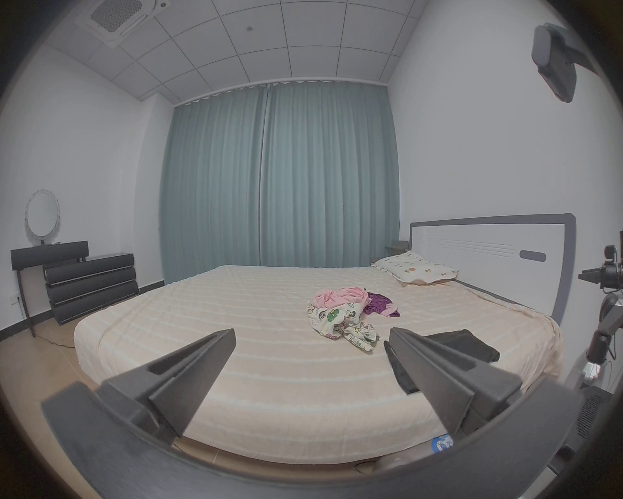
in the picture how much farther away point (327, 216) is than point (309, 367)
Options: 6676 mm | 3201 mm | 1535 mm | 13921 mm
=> 1535 mm
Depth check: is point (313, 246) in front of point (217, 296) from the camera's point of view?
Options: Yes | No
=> No
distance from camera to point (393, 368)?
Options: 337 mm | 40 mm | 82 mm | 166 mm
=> 337 mm
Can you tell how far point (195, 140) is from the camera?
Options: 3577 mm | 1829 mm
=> 1829 mm
